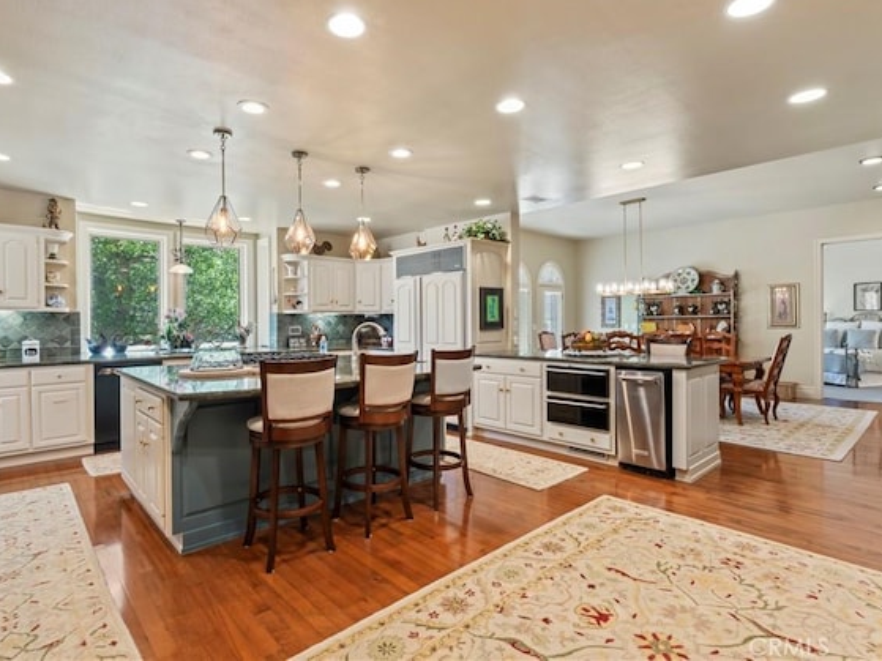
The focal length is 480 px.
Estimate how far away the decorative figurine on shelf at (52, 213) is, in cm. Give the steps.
Endpoints: (56, 197), (51, 229)
Actual size ≈ 33.3 cm
Size in the image = √((56 − 51)² + (229 − 197)²) = 32 px
Depth = focal length × actual size ÷ size in the image = 480 × 33.3 ÷ 32 = 499.5 cm
